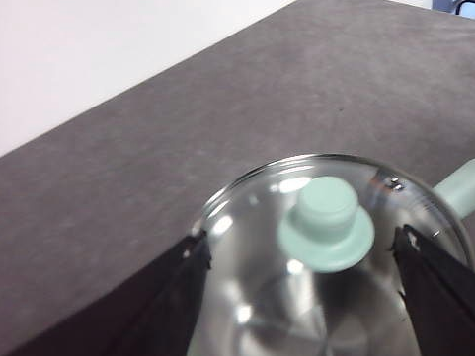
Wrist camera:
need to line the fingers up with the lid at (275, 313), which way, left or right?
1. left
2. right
1
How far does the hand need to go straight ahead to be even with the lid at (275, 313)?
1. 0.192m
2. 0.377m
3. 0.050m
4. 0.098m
4
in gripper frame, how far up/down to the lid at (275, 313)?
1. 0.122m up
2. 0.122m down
2
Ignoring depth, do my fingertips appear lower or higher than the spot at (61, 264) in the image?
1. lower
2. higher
2
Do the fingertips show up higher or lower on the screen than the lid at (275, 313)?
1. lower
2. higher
2
